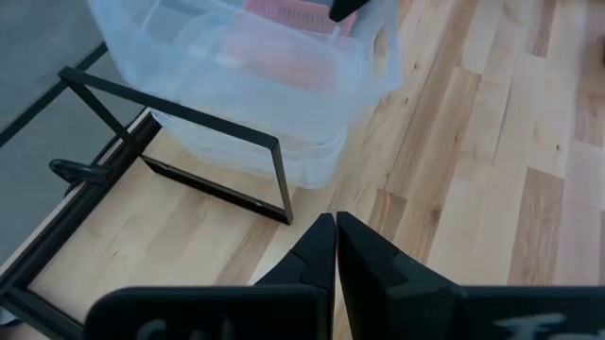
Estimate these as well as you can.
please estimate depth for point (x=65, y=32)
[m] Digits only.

1.876

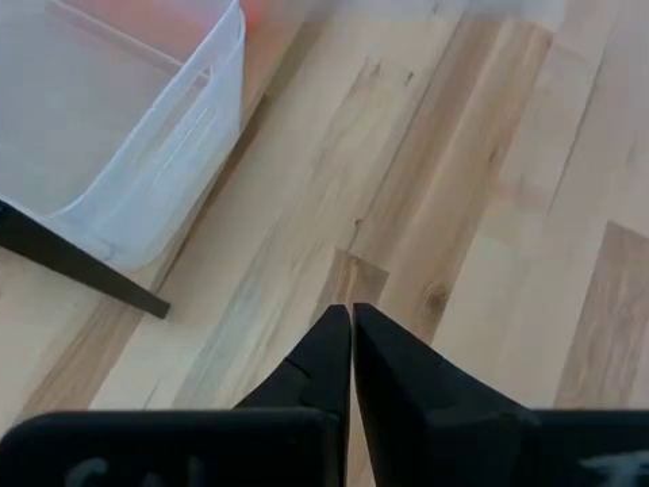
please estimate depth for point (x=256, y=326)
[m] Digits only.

0.284

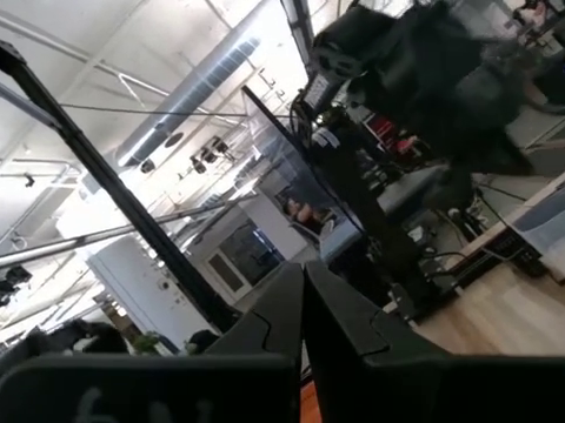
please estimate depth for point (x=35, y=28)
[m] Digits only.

2.021

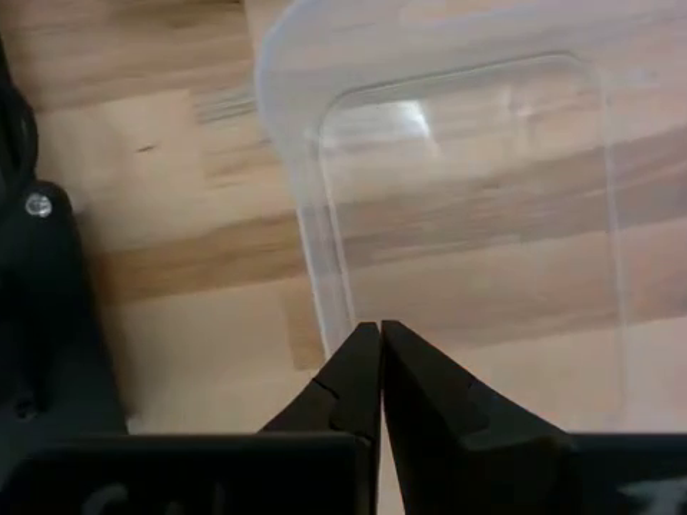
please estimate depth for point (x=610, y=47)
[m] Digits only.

0.191

